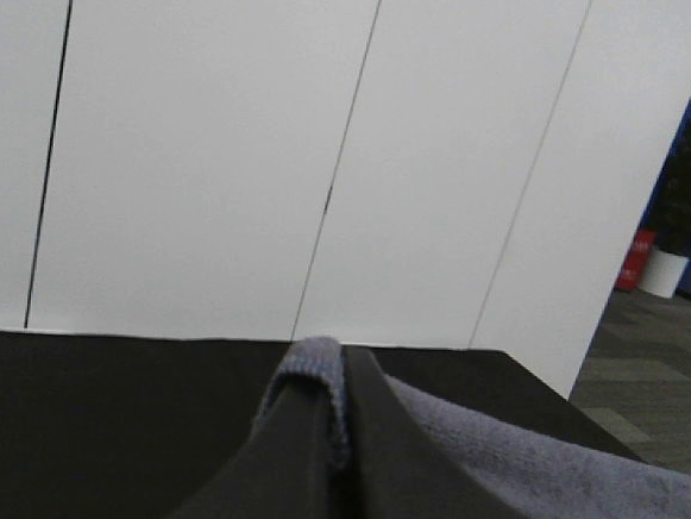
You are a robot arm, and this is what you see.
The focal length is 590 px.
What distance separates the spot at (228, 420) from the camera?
approximately 70.6 centimetres

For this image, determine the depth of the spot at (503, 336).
approximately 117.4 centimetres

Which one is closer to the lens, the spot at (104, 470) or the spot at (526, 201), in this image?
the spot at (104, 470)

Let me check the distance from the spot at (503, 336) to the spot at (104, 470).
approximately 81.0 centimetres

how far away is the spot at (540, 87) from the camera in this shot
approximately 101.7 centimetres

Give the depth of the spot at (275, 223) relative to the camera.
approximately 92.1 centimetres

